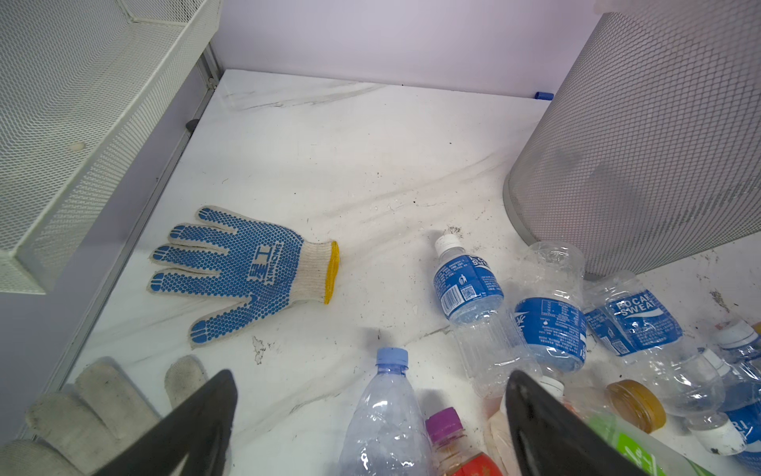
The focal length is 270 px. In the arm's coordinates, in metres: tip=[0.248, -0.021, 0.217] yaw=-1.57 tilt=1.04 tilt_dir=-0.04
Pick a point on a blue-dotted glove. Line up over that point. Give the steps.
Blue-dotted glove: pixel (247, 268)
Spot straight below the gripper: (358, 406)
Gap right in the image ≈ -0.137 m
Gap up in the image ≈ 0.135 m
Image right, in the arm's axes = (cos(yaw), sin(yaw)) = (cos(-1.57), sin(-1.57)) = (0.001, -1.000)
Image up, in the arm's axes = (-sin(yaw), cos(yaw)) = (1.000, 0.001)
Move = gap right × image right + gap up × image up = -0.137 × (0.001, -1.000) + 0.135 × (1.000, 0.001) = (0.135, 0.137) m
Target = tip + move = (0.248, -0.021) + (0.135, 0.137) = (0.383, 0.116) m
Distance to move = √(0.135² + 0.137²) = 0.192 m
Lined up before the move (within 0.02 m)? 0.192 ≥ 0.02, so no
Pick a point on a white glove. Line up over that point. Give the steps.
White glove: pixel (82, 404)
Spot straight below the gripper: (358, 406)
Gap right in the image ≈ -0.255 m
Gap up in the image ≈ 0.003 m
Image right, in the arm's axes = (cos(yaw), sin(yaw)) = (cos(-1.57), sin(-1.57)) = (0.001, -1.000)
Image up, in the arm's axes = (-sin(yaw), cos(yaw)) = (1.000, 0.001)
Move = gap right × image right + gap up × image up = -0.255 × (0.001, -1.000) + 0.003 × (1.000, 0.001) = (0.003, 0.255) m
Target = tip + move = (0.248, -0.021) + (0.003, 0.255) = (0.251, 0.234) m
Distance to move = √(0.003² + 0.255²) = 0.255 m
Lined up before the move (within 0.02 m)? 0.255 ≥ 0.02, so no
